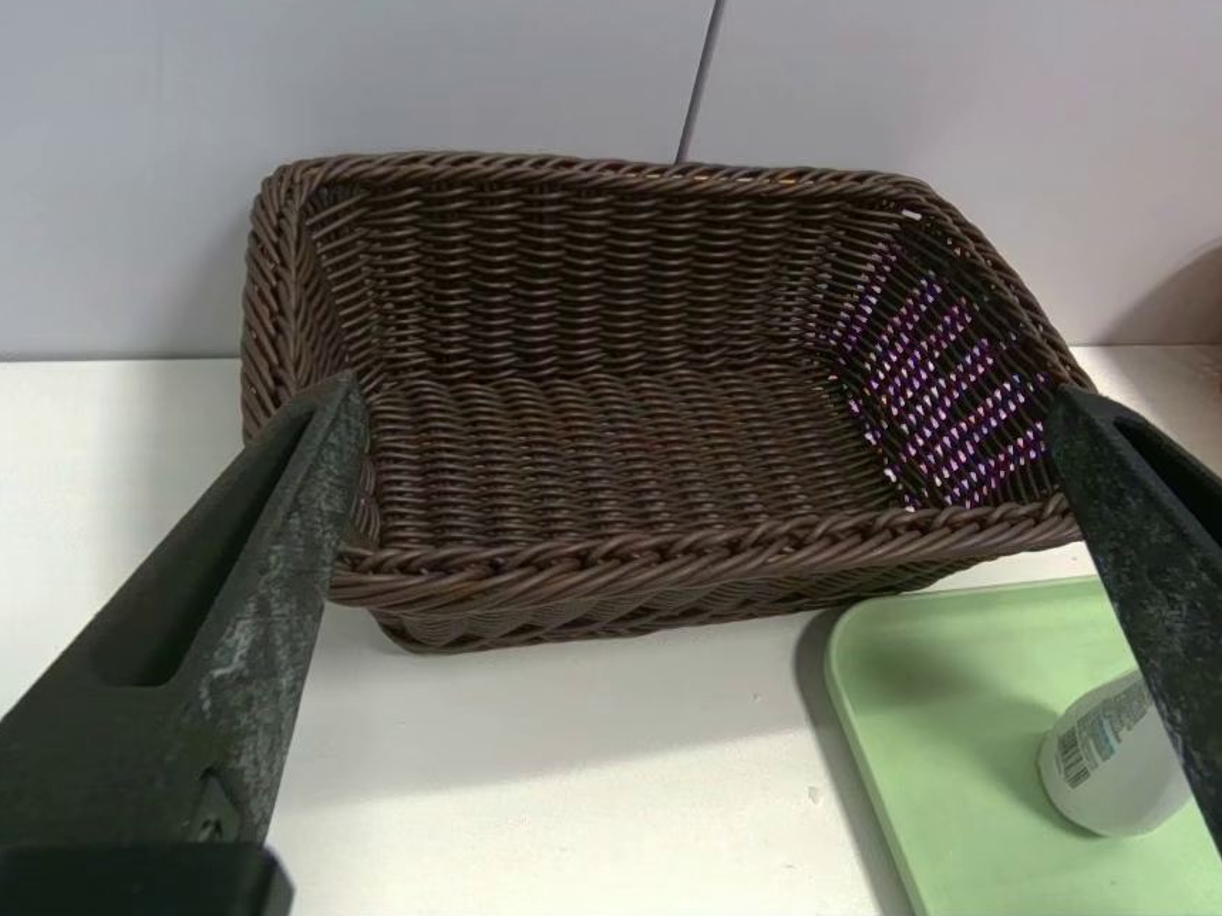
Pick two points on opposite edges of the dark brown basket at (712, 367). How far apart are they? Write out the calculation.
Actual size ≈ 18.8 cm
Opposite edges: (665, 165), (665, 626)
Size in the image = 626 − 165 = 461 px
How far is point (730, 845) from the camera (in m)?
0.30
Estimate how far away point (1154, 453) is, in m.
0.10
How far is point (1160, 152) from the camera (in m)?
0.45
